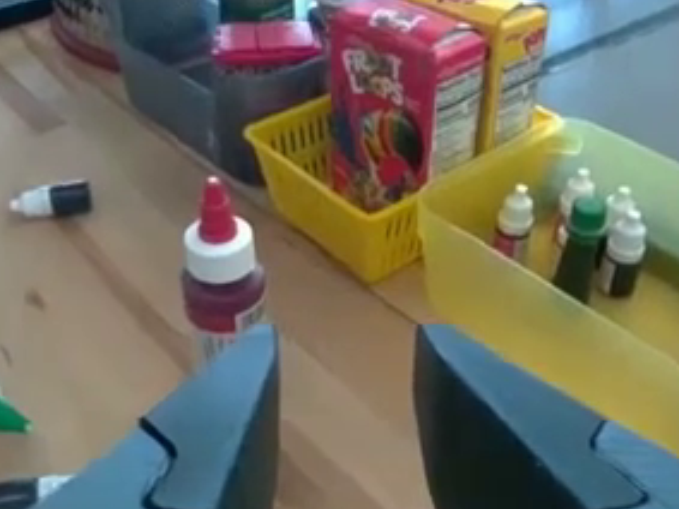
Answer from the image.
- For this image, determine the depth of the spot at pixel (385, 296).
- The depth is 417 millimetres.
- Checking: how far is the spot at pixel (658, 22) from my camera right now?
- That's 2756 millimetres.
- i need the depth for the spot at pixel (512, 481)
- The depth is 77 millimetres.
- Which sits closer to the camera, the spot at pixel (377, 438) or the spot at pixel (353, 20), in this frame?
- The spot at pixel (377, 438) is nearer the lens.
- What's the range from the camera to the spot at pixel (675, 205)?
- 401 millimetres.
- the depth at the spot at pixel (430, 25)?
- Depth: 380 millimetres.
